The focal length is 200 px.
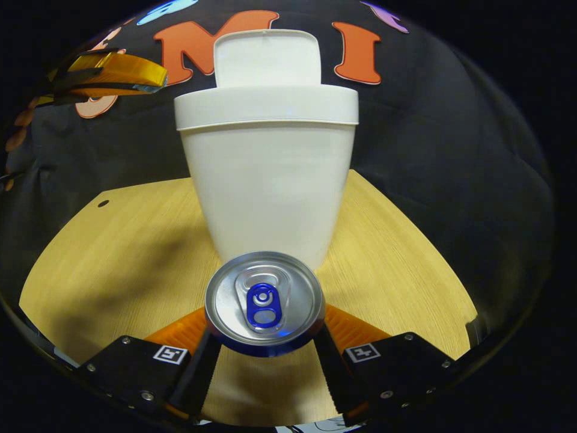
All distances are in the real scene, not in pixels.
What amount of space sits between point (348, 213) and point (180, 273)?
308 millimetres

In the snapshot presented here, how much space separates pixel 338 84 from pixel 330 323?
1.821ft

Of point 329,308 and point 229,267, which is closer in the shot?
point 229,267

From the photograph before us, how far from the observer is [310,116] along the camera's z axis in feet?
0.403

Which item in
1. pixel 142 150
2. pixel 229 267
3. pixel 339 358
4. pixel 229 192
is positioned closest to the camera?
pixel 339 358

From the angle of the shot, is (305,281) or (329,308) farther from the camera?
(329,308)

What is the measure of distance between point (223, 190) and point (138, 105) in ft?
1.711

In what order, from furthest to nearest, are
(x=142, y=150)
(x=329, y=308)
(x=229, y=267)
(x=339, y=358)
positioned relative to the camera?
(x=142, y=150), (x=329, y=308), (x=229, y=267), (x=339, y=358)

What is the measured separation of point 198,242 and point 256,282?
23.0 cm

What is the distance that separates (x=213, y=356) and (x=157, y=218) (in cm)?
35.0

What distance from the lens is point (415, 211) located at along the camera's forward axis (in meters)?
0.561

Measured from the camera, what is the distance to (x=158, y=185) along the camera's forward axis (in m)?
0.478

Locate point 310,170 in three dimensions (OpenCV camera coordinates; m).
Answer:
(0.019, -0.042, 0.152)

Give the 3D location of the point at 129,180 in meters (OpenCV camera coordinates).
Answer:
(-0.547, -0.150, 0.488)

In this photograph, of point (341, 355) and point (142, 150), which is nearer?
point (341, 355)

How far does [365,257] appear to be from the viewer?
0.257 meters

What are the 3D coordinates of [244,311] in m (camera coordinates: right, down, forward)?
(-0.018, 0.048, 0.074)

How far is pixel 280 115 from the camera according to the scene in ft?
0.392

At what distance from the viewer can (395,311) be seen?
17.6cm

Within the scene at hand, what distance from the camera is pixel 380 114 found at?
446 millimetres

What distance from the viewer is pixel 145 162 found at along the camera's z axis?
46.6 cm

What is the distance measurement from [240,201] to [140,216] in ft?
1.083

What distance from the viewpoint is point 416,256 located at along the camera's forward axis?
257mm
